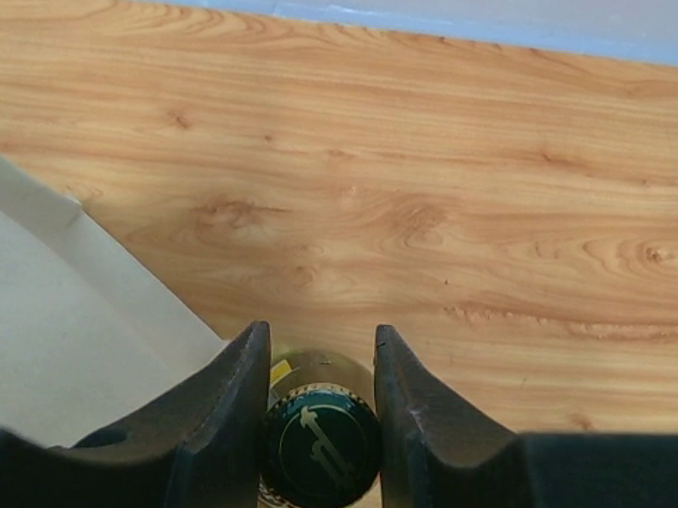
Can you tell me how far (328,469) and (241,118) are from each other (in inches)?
11.28

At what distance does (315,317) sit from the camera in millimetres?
319

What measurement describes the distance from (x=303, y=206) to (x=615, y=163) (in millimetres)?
216

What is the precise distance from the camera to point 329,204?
1.122ft

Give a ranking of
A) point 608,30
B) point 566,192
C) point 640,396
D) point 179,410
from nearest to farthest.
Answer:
point 179,410 < point 640,396 < point 566,192 < point 608,30

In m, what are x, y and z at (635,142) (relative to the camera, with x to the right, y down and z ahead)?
(0.207, -0.078, 0.378)

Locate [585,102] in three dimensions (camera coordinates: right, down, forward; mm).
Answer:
(175, -108, 385)

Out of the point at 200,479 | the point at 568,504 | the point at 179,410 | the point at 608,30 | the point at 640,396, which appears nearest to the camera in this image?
the point at 568,504

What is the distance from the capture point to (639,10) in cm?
37.0

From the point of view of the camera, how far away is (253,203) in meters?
0.337

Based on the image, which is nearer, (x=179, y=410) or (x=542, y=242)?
(x=179, y=410)

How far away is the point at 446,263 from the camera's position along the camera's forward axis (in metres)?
0.337

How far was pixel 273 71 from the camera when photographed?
367 mm

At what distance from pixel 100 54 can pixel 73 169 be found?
0.273 feet

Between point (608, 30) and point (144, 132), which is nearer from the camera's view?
point (144, 132)

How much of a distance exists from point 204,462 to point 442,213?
11.66 inches

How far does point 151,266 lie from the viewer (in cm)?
31.8

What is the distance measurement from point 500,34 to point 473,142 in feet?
0.296

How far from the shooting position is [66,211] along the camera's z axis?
0.286m

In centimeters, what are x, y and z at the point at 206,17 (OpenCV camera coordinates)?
(-9.0, -16.1, 37.5)

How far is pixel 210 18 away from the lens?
0.375 metres

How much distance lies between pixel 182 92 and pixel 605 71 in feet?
0.982

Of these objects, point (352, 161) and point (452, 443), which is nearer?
point (452, 443)
